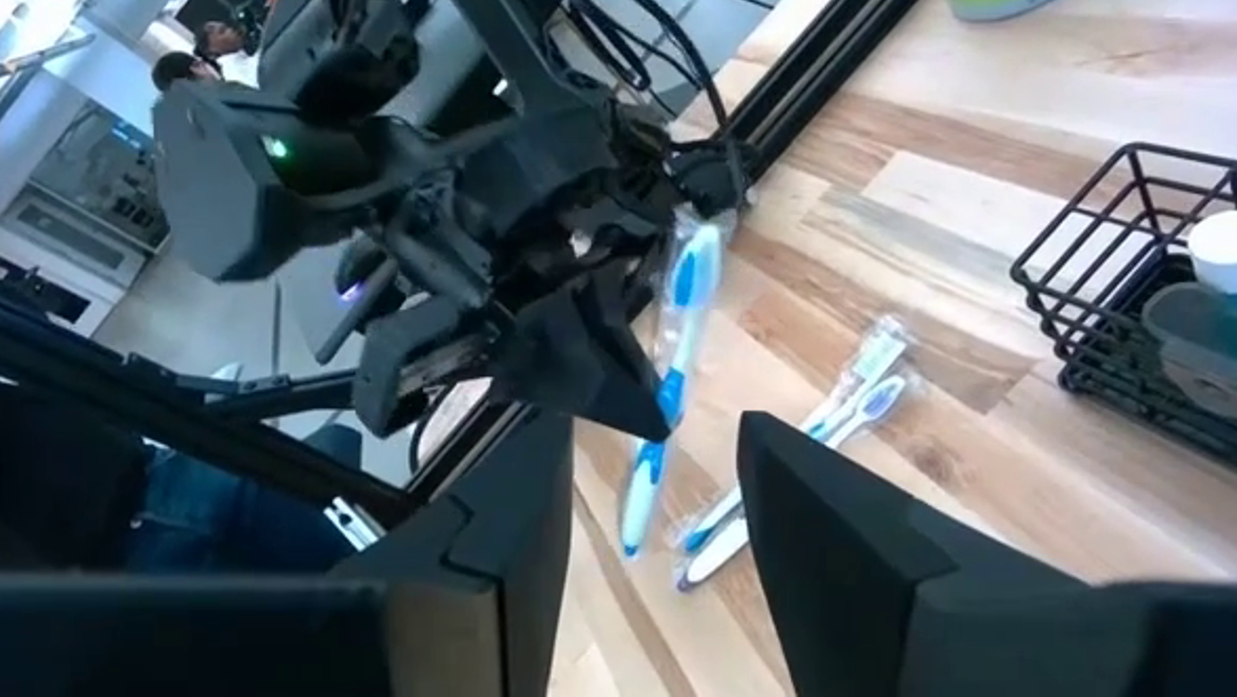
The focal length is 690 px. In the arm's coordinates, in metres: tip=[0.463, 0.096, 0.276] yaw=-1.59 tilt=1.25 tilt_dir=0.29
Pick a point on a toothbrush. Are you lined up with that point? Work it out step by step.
Toothbrush: at (724, 538)
Where the gripper would land if it went straight down: below the picture
Offset right in the picture: about -0.149 m
Offset up in the picture: about 0.134 m
Picture right, in the arm's axes = (cos(yaw), sin(yaw)) = (cos(-1.59), sin(-1.59)) = (-0.019, -1.000)
Picture up, in the arm's axes = (-sin(yaw), cos(yaw)) = (1.000, -0.019)
Move = offset right * picture right + offset up * picture up = -0.149 * (-0.019, -1.000) + 0.134 * (1.000, -0.019) = (0.137, 0.146) m
New position = tip + move = (0.463, 0.096) + (0.137, 0.146) = (0.600, 0.242) m
Distance to move = sqrt(0.137^2 + 0.146^2) = 0.200 m
Lined up (within 0.02 m)? 0.200 >= 0.02, so no
